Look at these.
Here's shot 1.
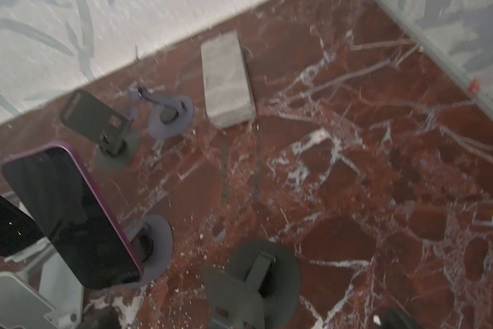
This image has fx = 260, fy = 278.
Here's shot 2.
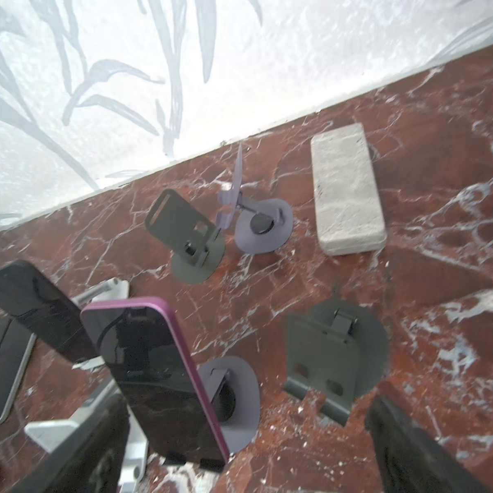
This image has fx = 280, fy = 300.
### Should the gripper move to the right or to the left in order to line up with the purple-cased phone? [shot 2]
left

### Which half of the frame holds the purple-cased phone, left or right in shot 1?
left

